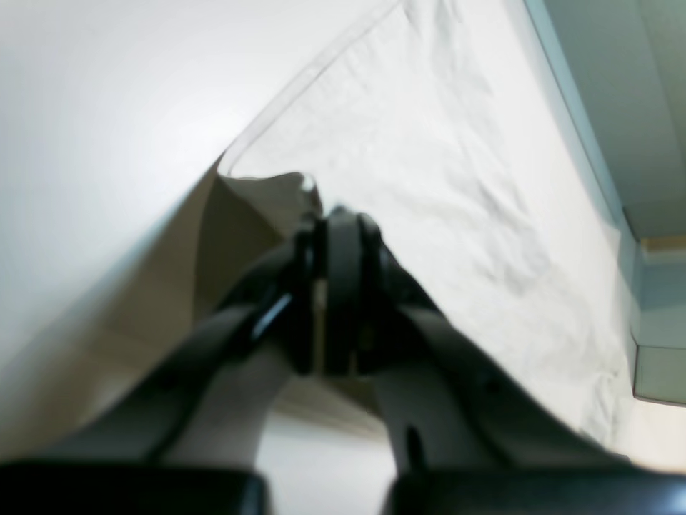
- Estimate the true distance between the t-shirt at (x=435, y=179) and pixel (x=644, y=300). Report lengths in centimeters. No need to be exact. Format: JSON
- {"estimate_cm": 68}
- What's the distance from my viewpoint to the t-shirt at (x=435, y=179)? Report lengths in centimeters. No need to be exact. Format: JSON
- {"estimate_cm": 35}
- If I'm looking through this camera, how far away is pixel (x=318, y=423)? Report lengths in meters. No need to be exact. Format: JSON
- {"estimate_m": 0.25}
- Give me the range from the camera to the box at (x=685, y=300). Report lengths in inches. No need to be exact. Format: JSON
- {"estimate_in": 29}
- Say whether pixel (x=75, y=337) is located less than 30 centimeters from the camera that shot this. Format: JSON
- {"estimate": true}
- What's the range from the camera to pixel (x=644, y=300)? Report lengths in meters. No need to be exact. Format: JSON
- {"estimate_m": 0.78}
